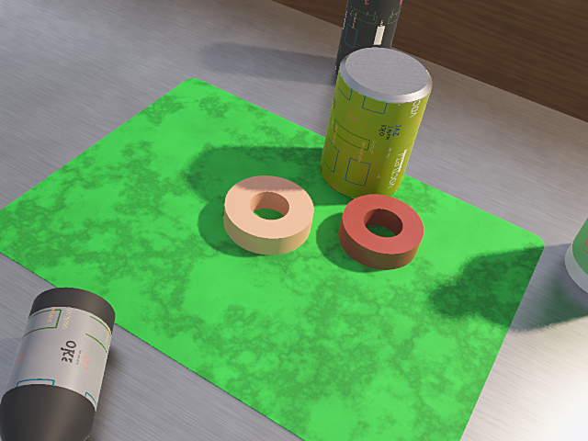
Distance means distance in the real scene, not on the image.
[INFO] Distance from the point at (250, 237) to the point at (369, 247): 9 cm
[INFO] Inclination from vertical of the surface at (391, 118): 0 deg
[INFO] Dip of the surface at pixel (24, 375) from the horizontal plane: 27 deg
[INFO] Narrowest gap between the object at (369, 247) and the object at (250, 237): 2 cm
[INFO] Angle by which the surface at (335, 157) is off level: 90 deg
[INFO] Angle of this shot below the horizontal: 45 deg
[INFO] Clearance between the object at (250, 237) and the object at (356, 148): 3 cm
